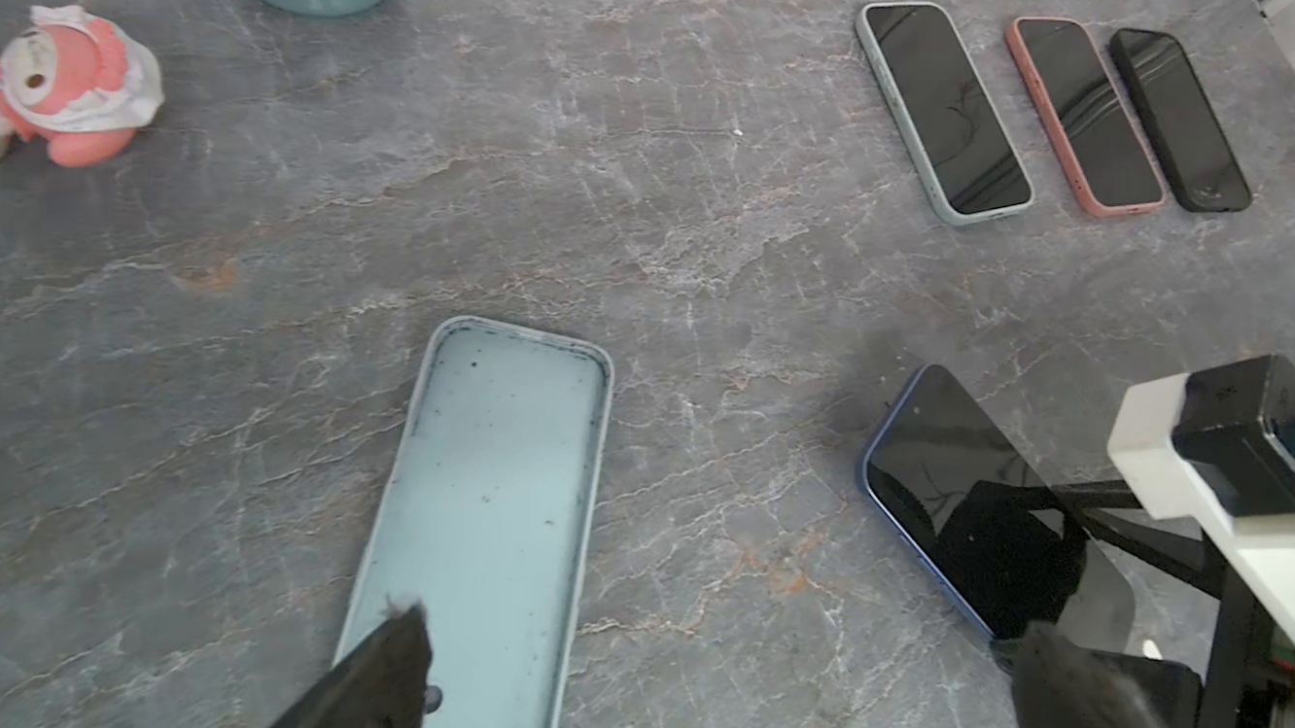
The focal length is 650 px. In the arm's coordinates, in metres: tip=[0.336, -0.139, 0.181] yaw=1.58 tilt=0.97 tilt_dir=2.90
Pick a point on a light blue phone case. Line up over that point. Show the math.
Light blue phone case: pixel (488, 540)
Spot straight below the gripper: (560, 636)
Gap right in the picture ≈ -0.029 m
Gap up in the picture ≈ 0.030 m
Picture right, in the arm's axes = (cos(yaw), sin(yaw)) = (cos(1.58), sin(1.58)) = (-0.009, 1.000)
Picture up, in the arm's axes = (-sin(yaw), cos(yaw)) = (-1.000, -0.009)
Move = gap right * picture right + gap up * picture up = -0.029 * (-0.009, 1.000) + 0.030 * (-1.000, -0.009) = (-0.030, -0.029) m
New position = tip + move = (0.336, -0.139) + (-0.030, -0.029) = (0.306, -0.168) m
Length of the move = sqrt((-0.030)^2 + (-0.029)^2) = 0.042 m
Already lined up (within 0.02 m)? 0.042 >= 0.02, so no
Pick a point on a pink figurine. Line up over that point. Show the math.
Pink figurine: pixel (44, 91)
Spot straight below the gripper: (560, 636)
Gap right in the picture ≈ -0.193 m
Gap up in the picture ≈ 0.159 m
Picture right, in the arm's axes = (cos(yaw), sin(yaw)) = (cos(1.58), sin(1.58)) = (-0.009, 1.000)
Picture up, in the arm's axes = (-sin(yaw), cos(yaw)) = (-1.000, -0.009)
Move = gap right * picture right + gap up * picture up = -0.193 * (-0.009, 1.000) + 0.159 * (-1.000, -0.009) = (-0.157, -0.194) m
New position = tip + move = (0.336, -0.139) + (-0.157, -0.194) = (0.179, -0.333) m
Length of the move = sqrt((-0.157)^2 + (-0.194)^2) = 0.250 m
Already lined up (within 0.02 m)? 0.250 >= 0.02, so no
